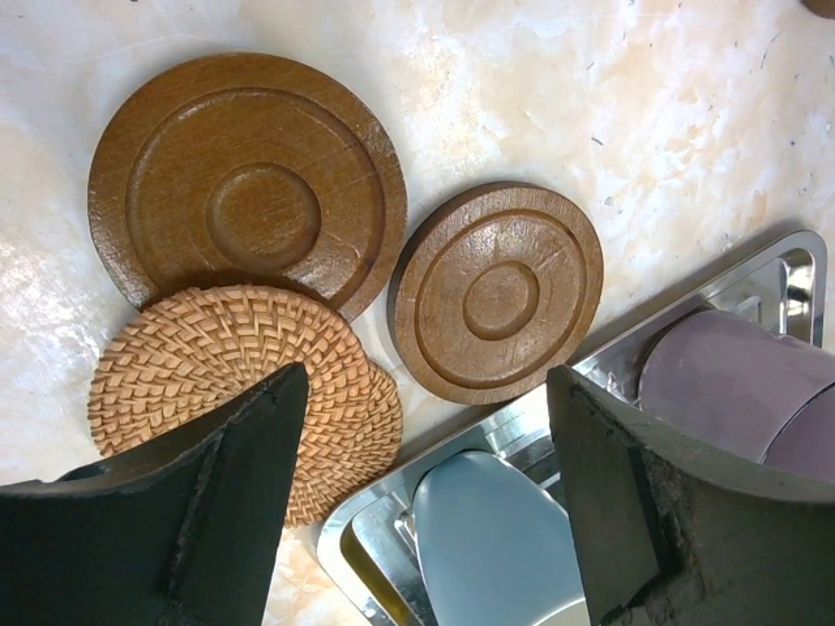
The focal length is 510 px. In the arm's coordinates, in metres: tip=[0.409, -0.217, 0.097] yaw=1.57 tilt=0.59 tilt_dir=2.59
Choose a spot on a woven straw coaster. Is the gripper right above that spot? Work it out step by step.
Woven straw coaster: at (201, 346)
Spot straight below the gripper: (372, 301)
Gap right in the picture ≈ -0.067 m
Gap up in the picture ≈ -0.007 m
Picture right, in the arm's axes = (cos(yaw), sin(yaw)) = (cos(1.57), sin(1.57)) = (0.001, 1.000)
Picture up, in the arm's axes = (-sin(yaw), cos(yaw)) = (-1.000, 0.001)
Move = gap right * picture right + gap up * picture up = -0.067 * (0.001, 1.000) + (-0.007) * (-1.000, 0.001) = (0.007, -0.067) m
Goal = tip + move = (0.409, -0.217) + (0.007, -0.067) = (0.416, -0.284) m
Length of the move = sqrt(0.007^2 + (-0.067)^2) = 0.067 m
Lined up (within 0.02 m)? 0.067 >= 0.02, so no
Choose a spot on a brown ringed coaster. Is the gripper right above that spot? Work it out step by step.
Brown ringed coaster: at (497, 283)
Spot straight below the gripper: (372, 301)
Gap right in the picture ≈ 0.062 m
Gap up in the picture ≈ -0.002 m
Picture right, in the arm's axes = (cos(yaw), sin(yaw)) = (cos(1.57), sin(1.57)) = (0.001, 1.000)
Picture up, in the arm's axes = (-sin(yaw), cos(yaw)) = (-1.000, 0.001)
Move = gap right * picture right + gap up * picture up = 0.062 * (0.001, 1.000) + (-0.002) * (-1.000, 0.001) = (0.002, 0.062) m
Goal = tip + move = (0.409, -0.217) + (0.002, 0.062) = (0.411, -0.155) m
Length of the move = sqrt(0.002^2 + 0.062^2) = 0.062 m
Lined up (within 0.02 m)? 0.062 >= 0.02, so no
